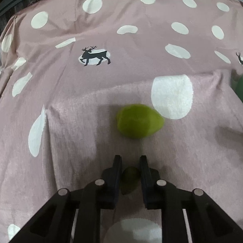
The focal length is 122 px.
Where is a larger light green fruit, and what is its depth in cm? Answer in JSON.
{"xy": [139, 121], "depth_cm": 11.5}
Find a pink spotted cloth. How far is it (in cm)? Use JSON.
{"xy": [72, 110], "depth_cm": 12.7}
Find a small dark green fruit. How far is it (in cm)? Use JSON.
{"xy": [129, 179], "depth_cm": 11.5}
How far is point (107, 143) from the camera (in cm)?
13.1
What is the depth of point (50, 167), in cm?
9.4
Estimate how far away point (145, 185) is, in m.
0.078
